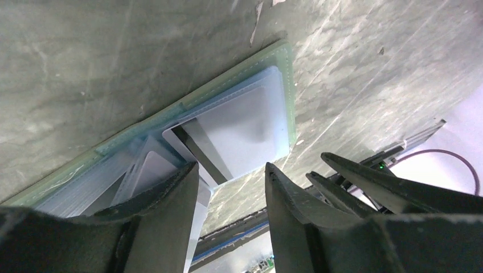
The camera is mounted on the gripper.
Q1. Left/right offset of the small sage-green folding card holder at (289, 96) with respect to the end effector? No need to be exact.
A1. Right: 4 centimeters.

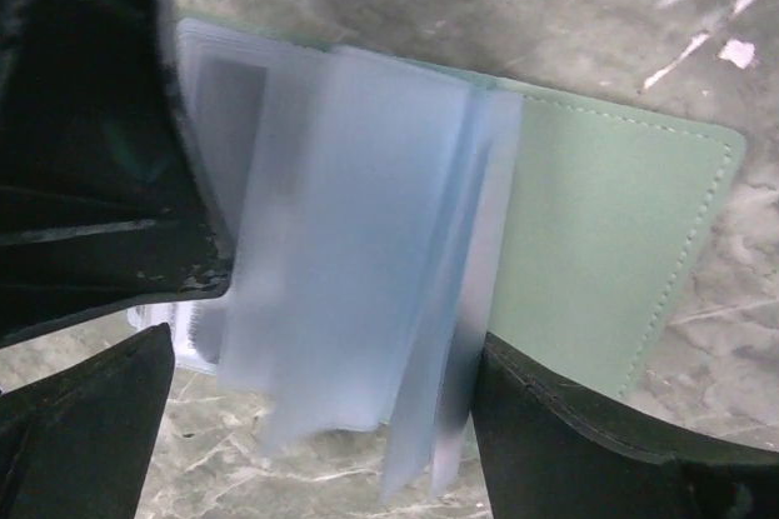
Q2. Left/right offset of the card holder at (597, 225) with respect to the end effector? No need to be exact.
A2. Right: 8 centimeters.

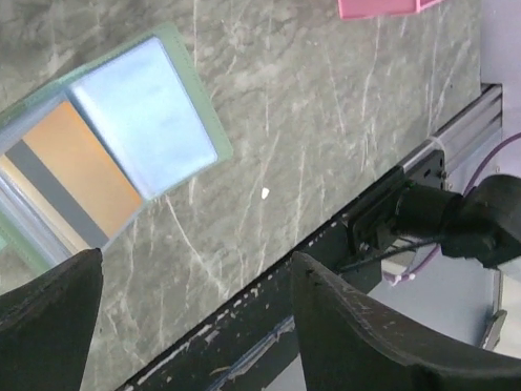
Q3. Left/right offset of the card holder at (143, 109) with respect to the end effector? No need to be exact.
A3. Left: 4 centimeters.

